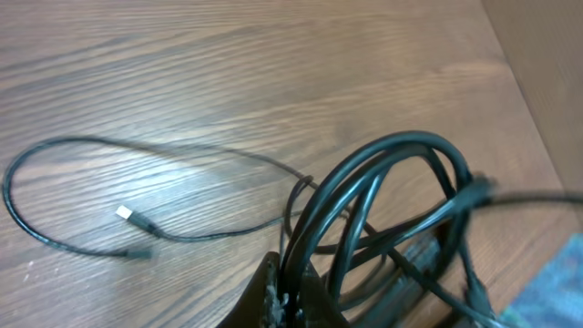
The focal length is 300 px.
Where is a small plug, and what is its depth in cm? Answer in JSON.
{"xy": [134, 218], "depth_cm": 29.6}
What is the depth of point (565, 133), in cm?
62.5
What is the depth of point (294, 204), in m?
0.37
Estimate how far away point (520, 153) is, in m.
0.62
